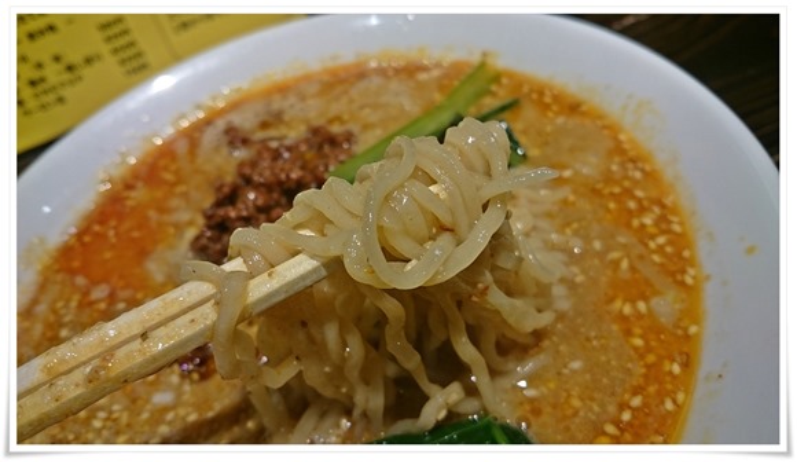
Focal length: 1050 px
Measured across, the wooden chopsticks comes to 1.3 cm.
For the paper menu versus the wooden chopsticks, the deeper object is the paper menu.
